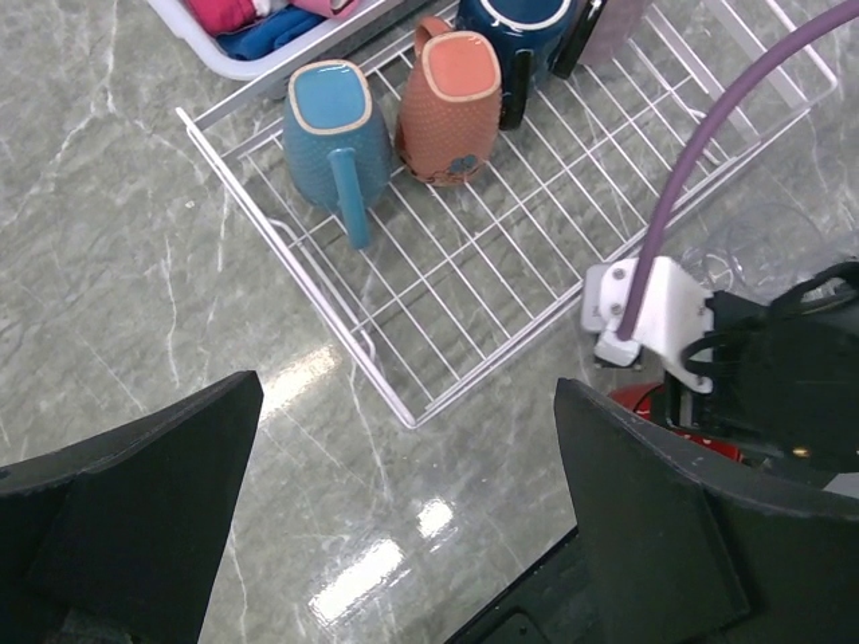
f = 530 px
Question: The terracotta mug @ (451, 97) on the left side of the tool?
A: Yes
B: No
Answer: B: No

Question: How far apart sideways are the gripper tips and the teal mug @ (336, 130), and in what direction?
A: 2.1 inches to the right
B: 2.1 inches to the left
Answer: B: 2.1 inches to the left

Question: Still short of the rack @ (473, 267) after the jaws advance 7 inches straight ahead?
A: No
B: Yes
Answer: B: Yes

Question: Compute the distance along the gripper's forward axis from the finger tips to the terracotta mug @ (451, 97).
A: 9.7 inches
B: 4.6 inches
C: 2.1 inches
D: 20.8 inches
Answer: A: 9.7 inches

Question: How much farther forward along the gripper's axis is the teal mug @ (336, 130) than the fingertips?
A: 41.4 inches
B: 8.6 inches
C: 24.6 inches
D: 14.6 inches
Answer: B: 8.6 inches

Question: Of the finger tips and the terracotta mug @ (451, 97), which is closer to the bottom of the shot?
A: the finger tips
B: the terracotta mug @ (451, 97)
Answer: A: the finger tips

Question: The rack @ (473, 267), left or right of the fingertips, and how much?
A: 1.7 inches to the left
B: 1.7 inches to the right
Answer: B: 1.7 inches to the right

